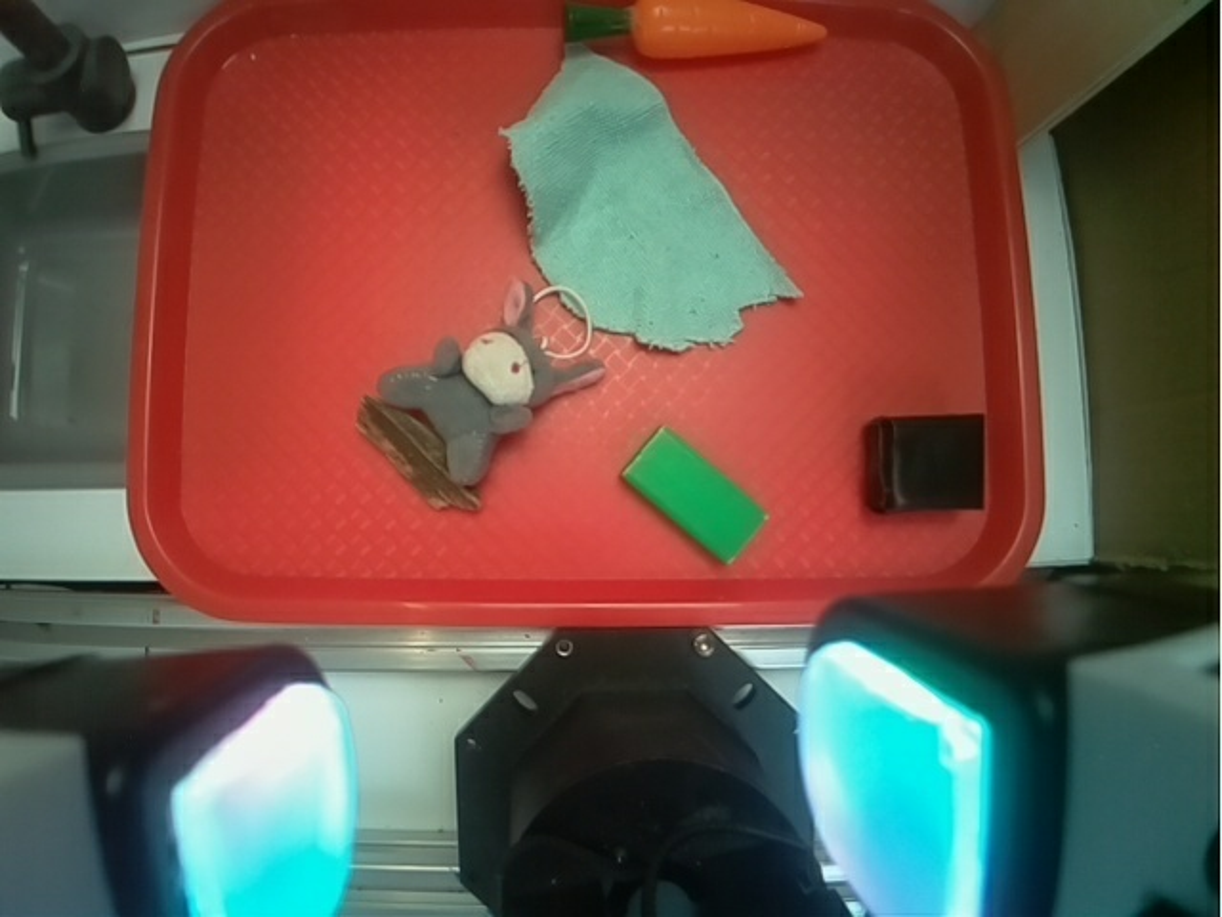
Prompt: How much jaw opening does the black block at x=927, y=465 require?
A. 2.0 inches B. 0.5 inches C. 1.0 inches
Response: A.

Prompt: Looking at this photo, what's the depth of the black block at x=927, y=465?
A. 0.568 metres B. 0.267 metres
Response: B.

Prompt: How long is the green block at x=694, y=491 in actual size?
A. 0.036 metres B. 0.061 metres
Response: B.

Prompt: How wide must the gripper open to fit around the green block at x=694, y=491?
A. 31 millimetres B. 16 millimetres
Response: A.

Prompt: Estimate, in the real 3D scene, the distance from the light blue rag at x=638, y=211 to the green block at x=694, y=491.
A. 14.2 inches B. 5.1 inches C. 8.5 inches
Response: B.

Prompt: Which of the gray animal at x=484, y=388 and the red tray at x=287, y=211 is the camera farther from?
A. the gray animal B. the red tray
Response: B.

